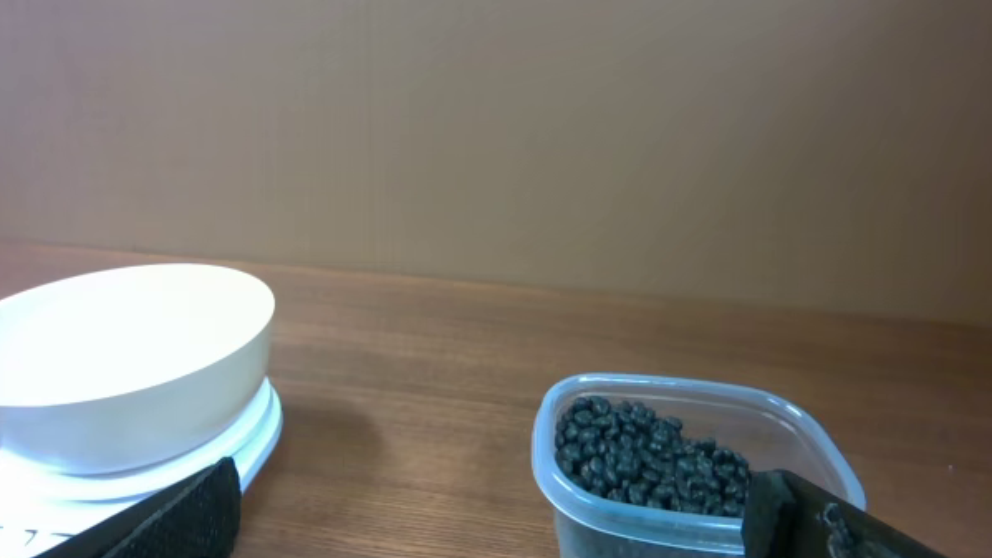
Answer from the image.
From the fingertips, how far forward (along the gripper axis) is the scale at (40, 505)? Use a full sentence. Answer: The remaining forward travel before the fingers are even with the scale at (40, 505) is 0.138 m.
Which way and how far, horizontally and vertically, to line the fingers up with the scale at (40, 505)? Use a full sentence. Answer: The alignment correction needed for the scale at (40, 505) in the gripper frame is 0.246 m left and 0.148 m down.
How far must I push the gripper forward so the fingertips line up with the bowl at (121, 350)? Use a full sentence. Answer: Counting only the direction the gripper points, the bowl at (121, 350) is ahead of the jaw tips by 0.245 m.
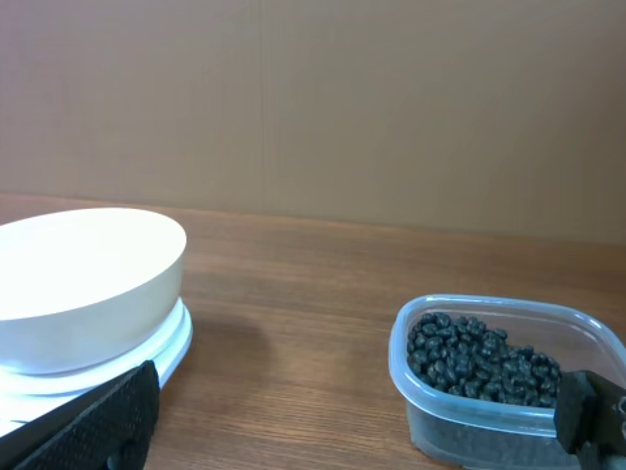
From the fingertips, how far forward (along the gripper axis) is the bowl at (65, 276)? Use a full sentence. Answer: The remaining forward travel before the fingers are even with the bowl at (65, 276) is 0.245 m.
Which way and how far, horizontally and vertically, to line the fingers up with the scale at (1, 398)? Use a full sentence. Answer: The alignment correction needed for the scale at (1, 398) in the gripper frame is 0.246 m left and 0.148 m down.
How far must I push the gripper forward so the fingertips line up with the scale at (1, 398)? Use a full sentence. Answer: Counting only the direction the gripper points, the scale at (1, 398) is ahead of the jaw tips by 0.138 m.
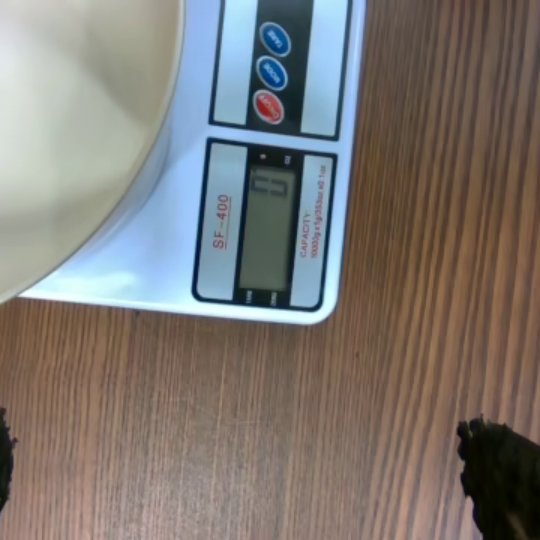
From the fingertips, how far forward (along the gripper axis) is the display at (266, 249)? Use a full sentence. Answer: The remaining forward travel before the fingers are even with the display at (266, 249) is 0.117 m.
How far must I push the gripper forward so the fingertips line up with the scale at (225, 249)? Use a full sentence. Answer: Counting only the direction the gripper points, the scale at (225, 249) is ahead of the jaw tips by 0.115 m.
